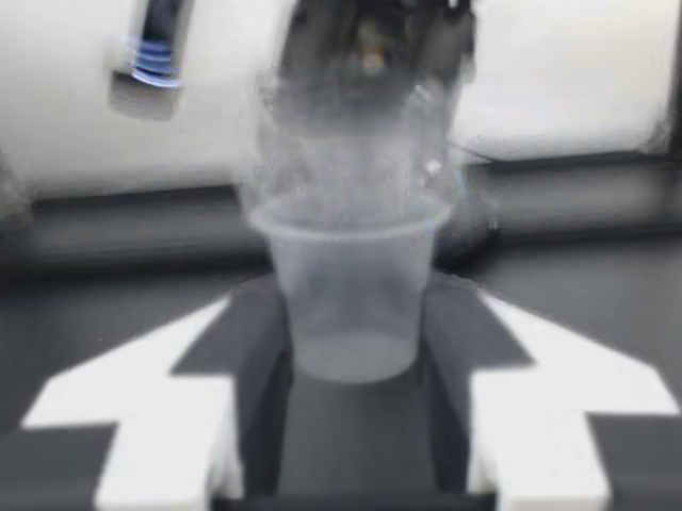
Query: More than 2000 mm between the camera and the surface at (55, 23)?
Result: No
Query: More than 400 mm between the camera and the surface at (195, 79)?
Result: Yes
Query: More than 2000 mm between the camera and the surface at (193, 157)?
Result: No
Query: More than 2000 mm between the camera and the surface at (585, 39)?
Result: No
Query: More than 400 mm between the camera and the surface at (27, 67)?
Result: Yes
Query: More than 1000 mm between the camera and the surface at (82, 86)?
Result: No
